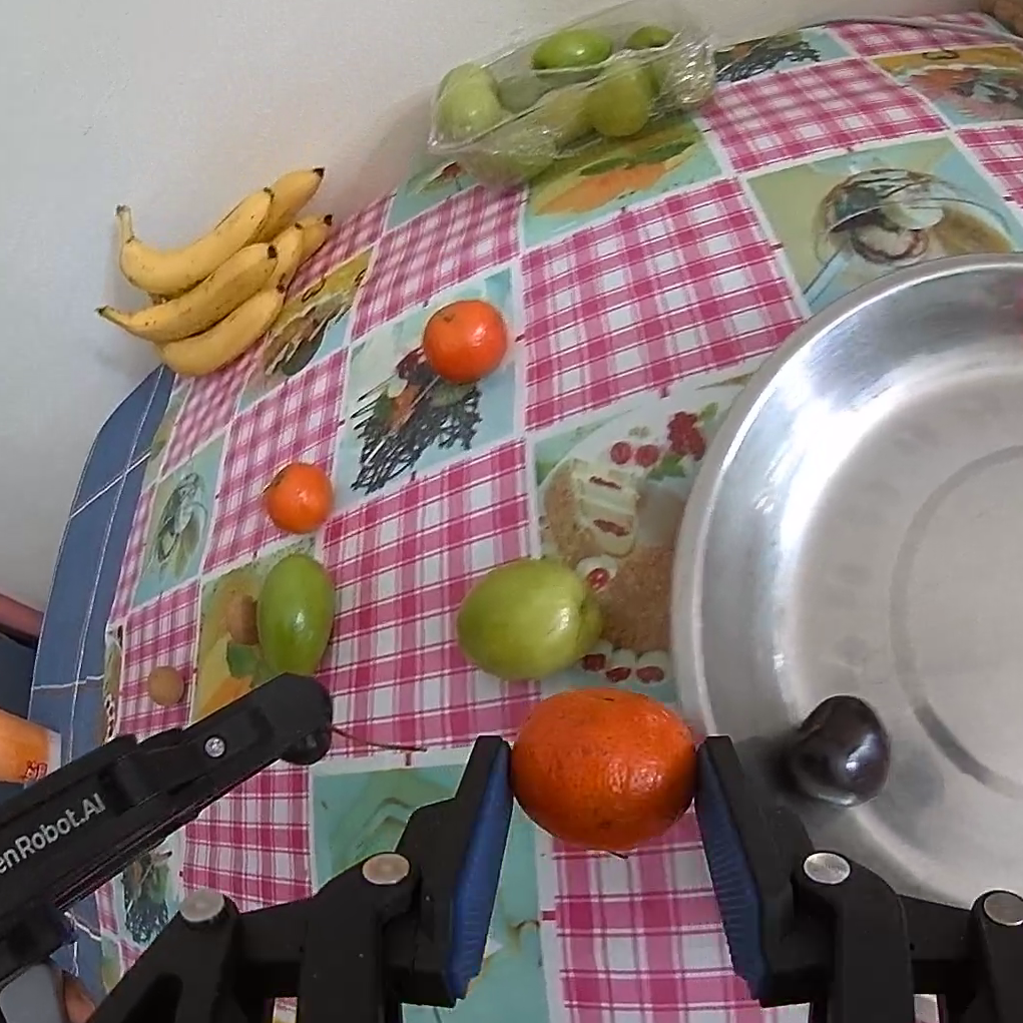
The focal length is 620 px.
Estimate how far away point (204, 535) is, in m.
0.359
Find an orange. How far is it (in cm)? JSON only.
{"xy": [602, 764], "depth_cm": 10.9}
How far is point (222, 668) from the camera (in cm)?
30.5
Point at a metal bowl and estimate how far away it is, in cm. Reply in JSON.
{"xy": [1003, 502], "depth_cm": 16.5}
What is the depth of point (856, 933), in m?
0.063
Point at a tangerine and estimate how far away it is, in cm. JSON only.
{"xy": [297, 498], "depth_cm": 27.6}
